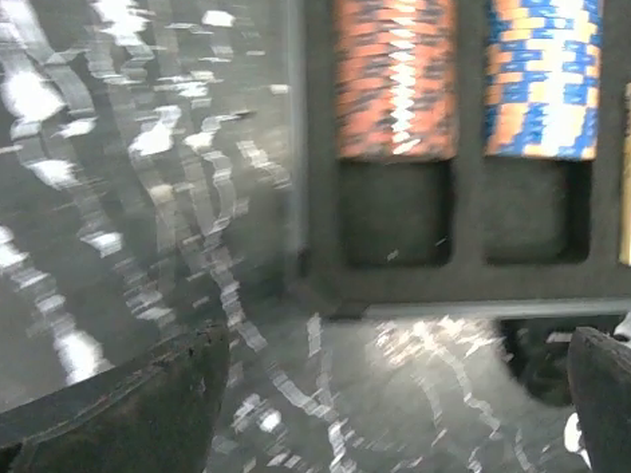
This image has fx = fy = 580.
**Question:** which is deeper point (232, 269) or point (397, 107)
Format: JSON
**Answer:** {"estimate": "point (232, 269)"}

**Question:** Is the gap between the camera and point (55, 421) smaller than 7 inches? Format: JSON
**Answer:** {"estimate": true}

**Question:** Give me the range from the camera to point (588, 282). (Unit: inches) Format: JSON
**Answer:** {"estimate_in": 8.0}

